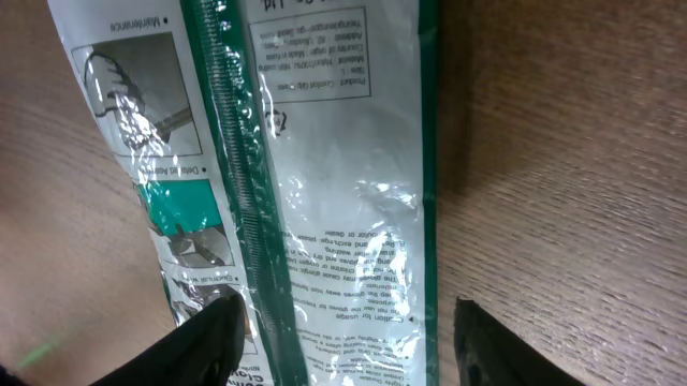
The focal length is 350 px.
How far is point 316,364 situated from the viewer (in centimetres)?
14.3

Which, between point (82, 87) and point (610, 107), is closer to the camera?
point (610, 107)

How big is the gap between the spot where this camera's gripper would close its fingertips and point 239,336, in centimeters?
3.1

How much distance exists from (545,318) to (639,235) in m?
0.039

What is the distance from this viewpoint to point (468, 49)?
9.6 cm

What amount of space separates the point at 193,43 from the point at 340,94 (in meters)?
0.048

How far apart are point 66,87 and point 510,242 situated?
0.683ft

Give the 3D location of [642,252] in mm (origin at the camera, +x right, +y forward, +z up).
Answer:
(85, 97, -17)

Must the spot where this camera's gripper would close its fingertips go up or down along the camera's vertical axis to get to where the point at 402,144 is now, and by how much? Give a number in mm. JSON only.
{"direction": "up", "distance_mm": 49}

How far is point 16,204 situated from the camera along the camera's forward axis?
231 millimetres

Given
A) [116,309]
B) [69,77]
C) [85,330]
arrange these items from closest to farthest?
[69,77] → [116,309] → [85,330]

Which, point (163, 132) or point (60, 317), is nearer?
point (163, 132)

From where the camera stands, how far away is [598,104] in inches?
3.51

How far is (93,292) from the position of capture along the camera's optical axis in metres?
0.233

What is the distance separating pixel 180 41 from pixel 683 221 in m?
0.149

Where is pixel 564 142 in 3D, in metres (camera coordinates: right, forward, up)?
(0.062, 0.095, 0.014)

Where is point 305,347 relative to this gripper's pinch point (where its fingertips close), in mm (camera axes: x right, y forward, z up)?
(-14, 46, -28)

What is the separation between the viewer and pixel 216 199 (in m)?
0.125

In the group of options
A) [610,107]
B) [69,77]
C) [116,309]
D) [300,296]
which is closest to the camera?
[610,107]

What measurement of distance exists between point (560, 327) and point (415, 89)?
0.092m

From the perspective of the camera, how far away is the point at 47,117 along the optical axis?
7.21 inches

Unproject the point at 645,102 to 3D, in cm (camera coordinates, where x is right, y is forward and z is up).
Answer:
(7.5, 8.5, 2.2)

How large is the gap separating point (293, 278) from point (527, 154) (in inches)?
3.46

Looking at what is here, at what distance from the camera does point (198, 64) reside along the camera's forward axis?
10.6cm

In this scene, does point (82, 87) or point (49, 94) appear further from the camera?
point (49, 94)

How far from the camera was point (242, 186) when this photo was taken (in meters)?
0.119

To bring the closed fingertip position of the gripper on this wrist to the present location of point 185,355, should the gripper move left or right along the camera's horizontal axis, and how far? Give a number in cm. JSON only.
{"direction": "left", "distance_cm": 3.0}
